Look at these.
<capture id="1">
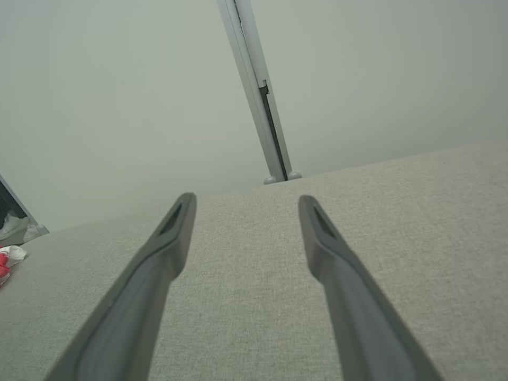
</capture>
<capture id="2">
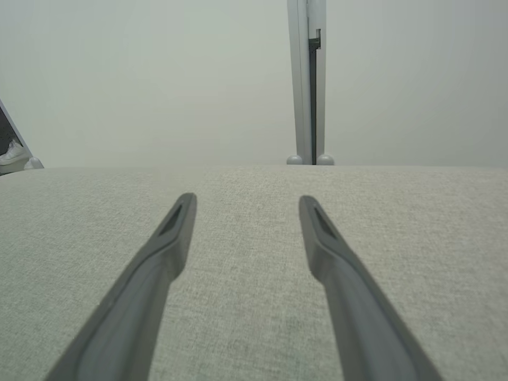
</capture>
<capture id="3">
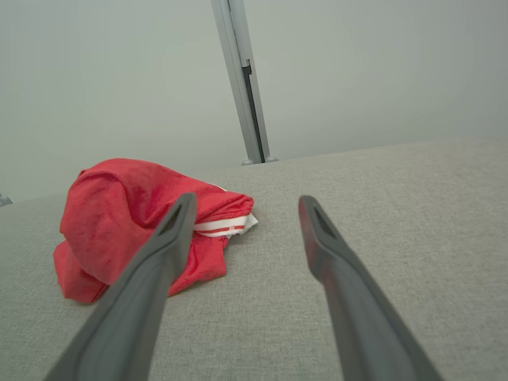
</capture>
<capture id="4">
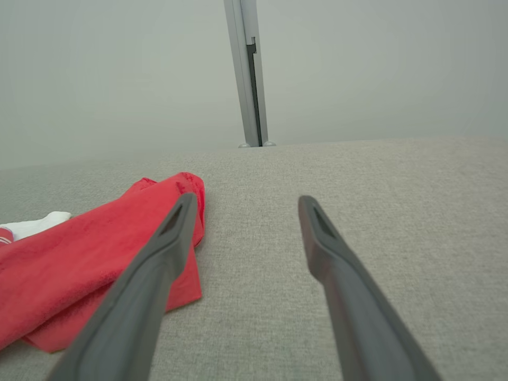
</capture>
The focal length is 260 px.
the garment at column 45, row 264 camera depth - 185 mm.
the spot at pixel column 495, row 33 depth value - 500 mm.
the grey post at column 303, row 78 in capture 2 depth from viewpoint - 525 mm.
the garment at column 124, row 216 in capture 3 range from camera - 192 mm.
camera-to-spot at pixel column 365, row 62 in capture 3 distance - 574 mm.
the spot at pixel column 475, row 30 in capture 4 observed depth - 504 mm.
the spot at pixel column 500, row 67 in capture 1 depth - 527 mm.
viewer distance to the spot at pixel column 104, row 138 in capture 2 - 762 mm.
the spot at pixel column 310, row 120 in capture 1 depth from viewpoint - 649 mm.
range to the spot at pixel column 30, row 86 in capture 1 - 706 mm.
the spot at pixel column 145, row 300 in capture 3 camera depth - 63 mm.
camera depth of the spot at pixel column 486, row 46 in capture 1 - 514 mm.
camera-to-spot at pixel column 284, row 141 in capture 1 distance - 688 mm.
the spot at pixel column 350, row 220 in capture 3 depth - 262 mm.
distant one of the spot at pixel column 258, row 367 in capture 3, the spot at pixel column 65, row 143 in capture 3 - The spot at pixel column 65, row 143 in capture 3.
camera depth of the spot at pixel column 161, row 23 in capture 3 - 574 mm.
